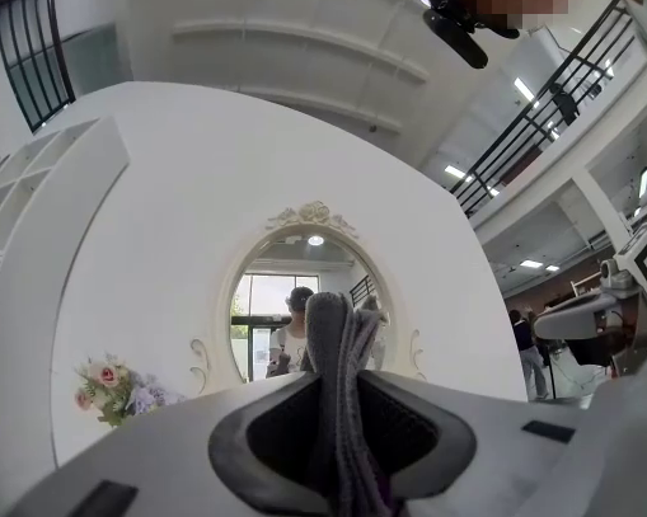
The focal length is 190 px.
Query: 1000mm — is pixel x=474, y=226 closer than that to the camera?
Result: No.
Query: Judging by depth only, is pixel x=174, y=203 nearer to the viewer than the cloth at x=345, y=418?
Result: No.
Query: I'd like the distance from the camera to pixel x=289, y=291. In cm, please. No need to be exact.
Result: 57cm.
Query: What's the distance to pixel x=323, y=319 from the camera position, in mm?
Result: 115mm.
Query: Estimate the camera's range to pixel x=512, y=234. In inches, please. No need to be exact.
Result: 93in.
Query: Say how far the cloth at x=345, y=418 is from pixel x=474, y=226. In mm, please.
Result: 3668mm.
